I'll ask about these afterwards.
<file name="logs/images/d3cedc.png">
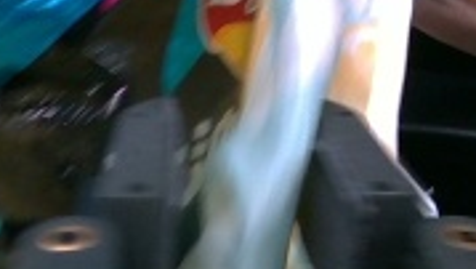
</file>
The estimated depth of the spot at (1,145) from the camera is 5.6 inches.
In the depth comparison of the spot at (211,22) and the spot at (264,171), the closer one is the spot at (264,171).
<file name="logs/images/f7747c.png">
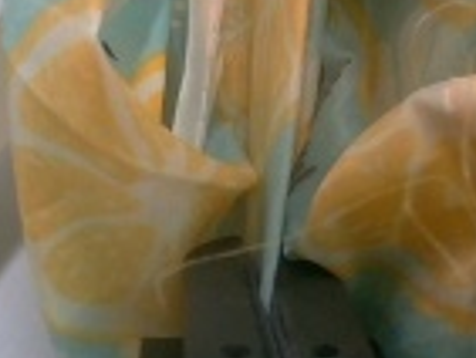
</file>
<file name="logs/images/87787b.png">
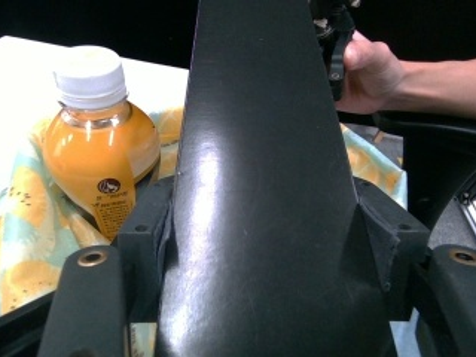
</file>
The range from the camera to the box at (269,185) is 3.4 inches.
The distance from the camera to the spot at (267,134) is 3.8 inches.
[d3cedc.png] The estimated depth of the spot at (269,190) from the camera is 3.9 inches.
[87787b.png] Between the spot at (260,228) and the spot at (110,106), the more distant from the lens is the spot at (110,106).
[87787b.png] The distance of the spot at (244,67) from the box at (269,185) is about 2.2 inches.
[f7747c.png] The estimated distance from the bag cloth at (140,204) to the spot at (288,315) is 0.8 inches.
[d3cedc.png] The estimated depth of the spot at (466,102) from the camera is 15.7 inches.
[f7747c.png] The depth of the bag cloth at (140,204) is 3.2 inches.
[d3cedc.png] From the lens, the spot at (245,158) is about 4.2 inches away.
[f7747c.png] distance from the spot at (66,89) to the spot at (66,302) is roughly 1.0 inches
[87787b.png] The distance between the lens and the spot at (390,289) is 2.9 inches.
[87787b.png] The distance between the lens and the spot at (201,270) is 2.9 inches.
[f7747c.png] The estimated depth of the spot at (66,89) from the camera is 3.1 inches.
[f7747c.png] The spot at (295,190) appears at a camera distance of 3.6 inches.
